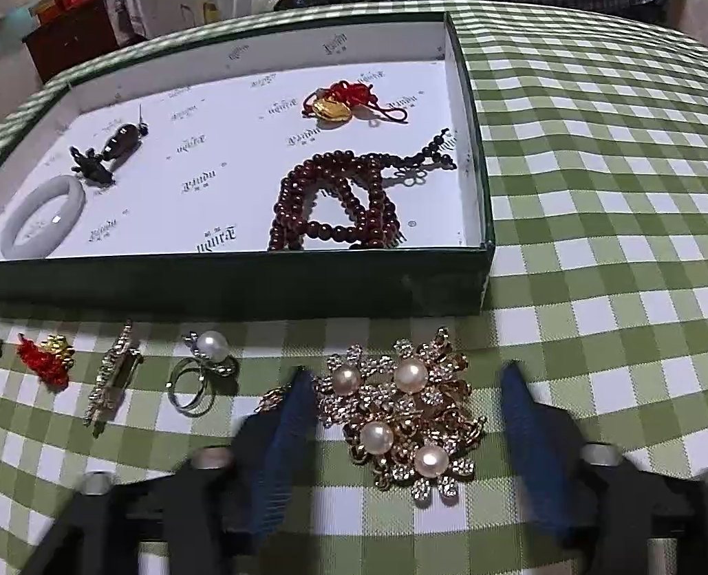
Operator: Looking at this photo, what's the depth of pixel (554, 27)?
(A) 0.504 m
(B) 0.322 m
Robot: (B)
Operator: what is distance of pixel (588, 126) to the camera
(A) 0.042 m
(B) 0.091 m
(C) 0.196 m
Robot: (C)
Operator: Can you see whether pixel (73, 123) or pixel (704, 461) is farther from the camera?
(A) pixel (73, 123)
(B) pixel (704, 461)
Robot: (A)
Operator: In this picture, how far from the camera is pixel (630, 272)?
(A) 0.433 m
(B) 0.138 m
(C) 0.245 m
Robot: (B)
